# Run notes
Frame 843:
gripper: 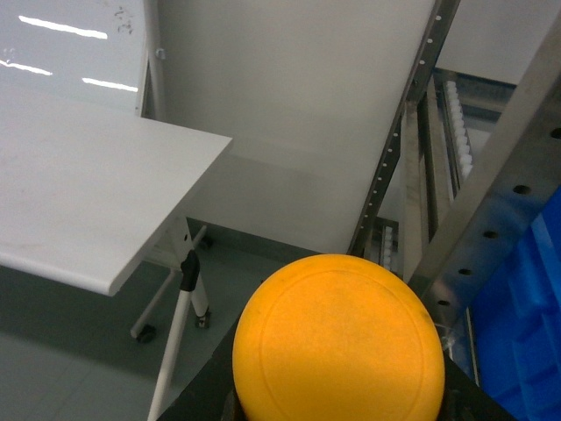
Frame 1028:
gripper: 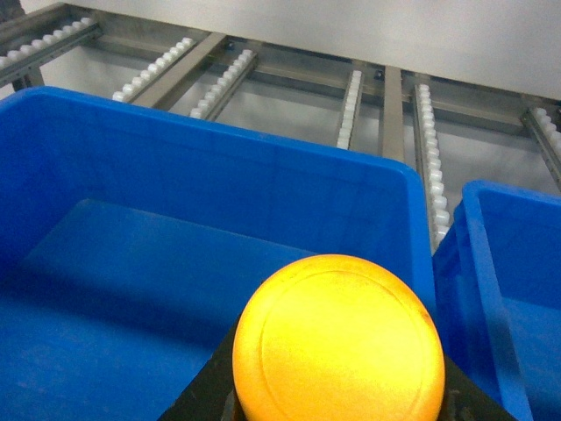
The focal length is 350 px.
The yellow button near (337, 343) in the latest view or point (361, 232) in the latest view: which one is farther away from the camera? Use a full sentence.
Checking the yellow button near (337, 343) in the latest view against point (361, 232) in the latest view, the farther from the camera turns out to be point (361, 232) in the latest view.
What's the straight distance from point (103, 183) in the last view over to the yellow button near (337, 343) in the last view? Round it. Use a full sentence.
The distance from point (103, 183) in the last view to the yellow button near (337, 343) in the last view is 46 centimeters.
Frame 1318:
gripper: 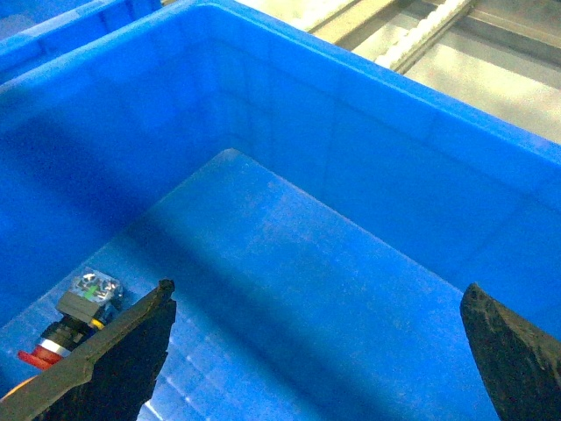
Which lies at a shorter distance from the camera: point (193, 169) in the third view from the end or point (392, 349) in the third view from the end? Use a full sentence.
Between point (193, 169) in the third view from the end and point (392, 349) in the third view from the end, the one that comes first in depth is point (392, 349) in the third view from the end.
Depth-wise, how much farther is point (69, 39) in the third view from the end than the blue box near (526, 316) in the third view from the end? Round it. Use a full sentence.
The additional distance from the camera to point (69, 39) in the third view from the end, beyond the blue box near (526, 316) in the third view from the end, is 57 centimeters.
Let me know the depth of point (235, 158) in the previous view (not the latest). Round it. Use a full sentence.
Seen from the camera, point (235, 158) in the previous view (not the latest) lies at a depth of 37 centimeters.
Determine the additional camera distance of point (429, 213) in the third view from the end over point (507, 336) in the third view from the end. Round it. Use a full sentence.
Along the optical axis, point (429, 213) in the third view from the end is offset behind point (507, 336) in the third view from the end by 26 centimeters.
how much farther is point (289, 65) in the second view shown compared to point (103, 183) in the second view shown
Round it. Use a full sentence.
Subtracting the depth of point (103, 183) in the second view shown from that of point (289, 65) in the second view shown gives 48 centimeters.
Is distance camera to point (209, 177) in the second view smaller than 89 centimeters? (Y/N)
Y.
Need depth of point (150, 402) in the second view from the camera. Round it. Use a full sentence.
Relative to the camera, point (150, 402) in the second view sits at a depth of 33 centimeters.
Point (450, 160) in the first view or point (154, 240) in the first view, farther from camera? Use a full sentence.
Seen from the camera, of point (450, 160) in the first view and point (154, 240) in the first view the further one is point (450, 160) in the first view.
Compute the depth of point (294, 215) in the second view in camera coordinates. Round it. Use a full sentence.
The camera's distance to point (294, 215) in the second view comes out to 41 centimeters.
